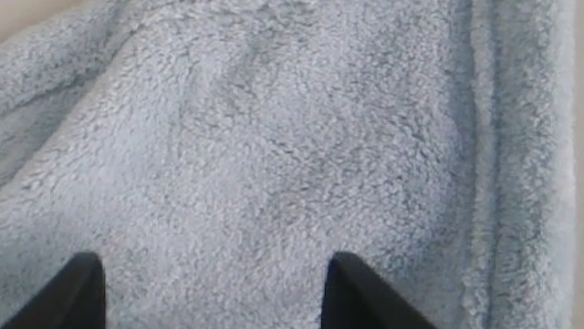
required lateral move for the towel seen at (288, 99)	right
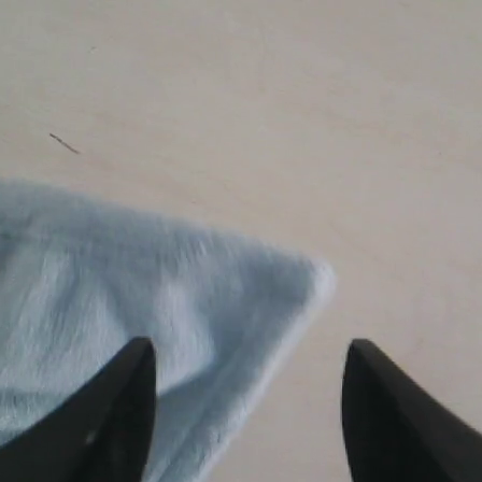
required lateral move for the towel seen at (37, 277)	left
